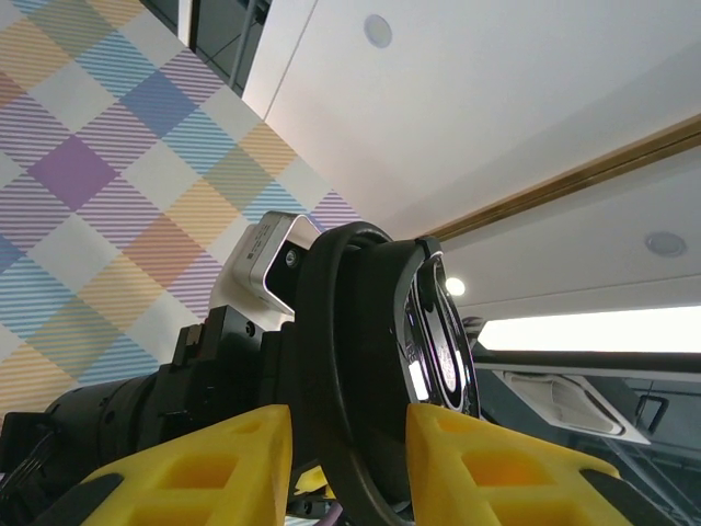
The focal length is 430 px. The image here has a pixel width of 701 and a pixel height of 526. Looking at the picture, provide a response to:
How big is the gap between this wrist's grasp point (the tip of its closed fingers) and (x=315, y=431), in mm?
7

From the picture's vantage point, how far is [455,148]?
1.94m

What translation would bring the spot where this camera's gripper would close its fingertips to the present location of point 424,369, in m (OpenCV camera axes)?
(0.021, -0.007, 0.024)

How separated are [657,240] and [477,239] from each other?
34.28 inches

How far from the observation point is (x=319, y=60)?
1.91 metres

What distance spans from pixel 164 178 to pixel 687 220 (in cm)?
183.0

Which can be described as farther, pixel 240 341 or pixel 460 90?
pixel 460 90

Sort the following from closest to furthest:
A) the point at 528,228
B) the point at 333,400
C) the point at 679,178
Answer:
the point at 333,400, the point at 679,178, the point at 528,228

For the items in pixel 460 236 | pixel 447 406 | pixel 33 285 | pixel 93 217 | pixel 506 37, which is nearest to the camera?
pixel 447 406

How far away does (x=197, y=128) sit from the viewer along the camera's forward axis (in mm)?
735

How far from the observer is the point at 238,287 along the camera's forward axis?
0.20m

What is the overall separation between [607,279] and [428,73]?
1.36 meters

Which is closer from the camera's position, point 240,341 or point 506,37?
point 240,341

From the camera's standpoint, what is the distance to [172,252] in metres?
0.69

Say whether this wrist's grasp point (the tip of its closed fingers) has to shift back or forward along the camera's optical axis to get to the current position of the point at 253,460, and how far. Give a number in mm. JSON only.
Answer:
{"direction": "back", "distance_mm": 26}

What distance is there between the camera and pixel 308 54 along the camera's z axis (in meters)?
1.91

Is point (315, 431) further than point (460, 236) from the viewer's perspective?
No

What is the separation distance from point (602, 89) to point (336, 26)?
0.99 m

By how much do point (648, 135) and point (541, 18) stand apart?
0.55m

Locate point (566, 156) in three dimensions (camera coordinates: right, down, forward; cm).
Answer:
(86.5, -42.1, 166.0)

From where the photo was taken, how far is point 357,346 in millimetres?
100

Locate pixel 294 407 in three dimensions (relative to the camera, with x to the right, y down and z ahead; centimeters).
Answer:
(-1.8, 5.0, 15.1)

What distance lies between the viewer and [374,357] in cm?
9.8

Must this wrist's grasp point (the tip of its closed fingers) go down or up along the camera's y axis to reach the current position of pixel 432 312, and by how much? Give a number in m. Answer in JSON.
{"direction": "up", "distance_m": 0.021}

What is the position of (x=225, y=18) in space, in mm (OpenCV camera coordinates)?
(-658, -1359, 2354)

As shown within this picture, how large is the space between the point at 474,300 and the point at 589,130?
1.74 meters

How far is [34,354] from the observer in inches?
23.71
